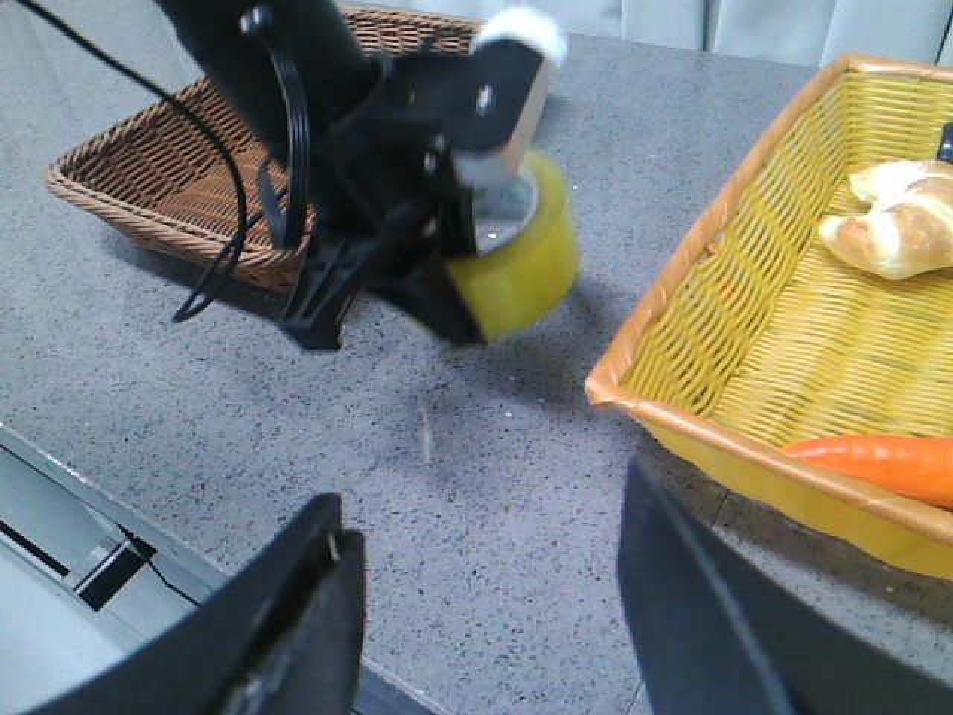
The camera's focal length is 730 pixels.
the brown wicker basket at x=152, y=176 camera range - 58.6 centimetres
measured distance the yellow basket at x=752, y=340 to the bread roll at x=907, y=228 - 10.7 centimetres
